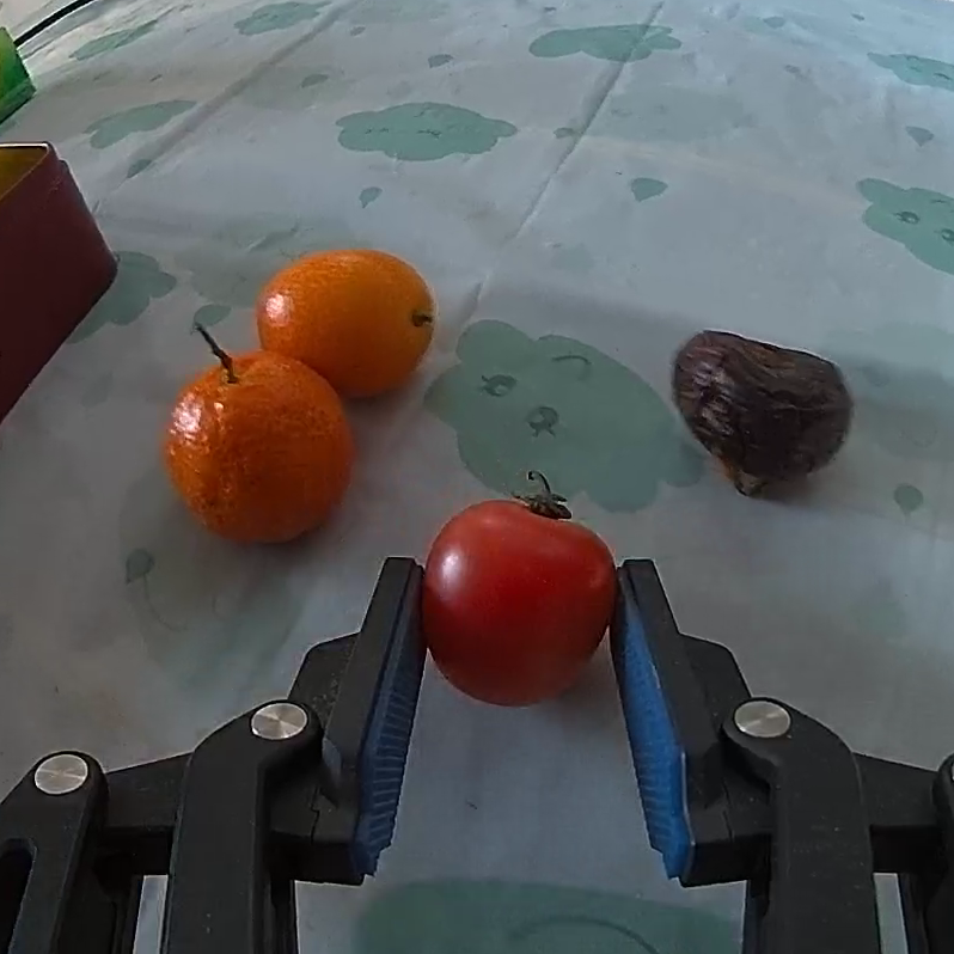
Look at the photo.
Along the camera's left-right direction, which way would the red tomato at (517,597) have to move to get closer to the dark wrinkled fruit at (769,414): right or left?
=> right
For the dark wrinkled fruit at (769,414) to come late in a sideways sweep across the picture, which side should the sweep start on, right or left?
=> left
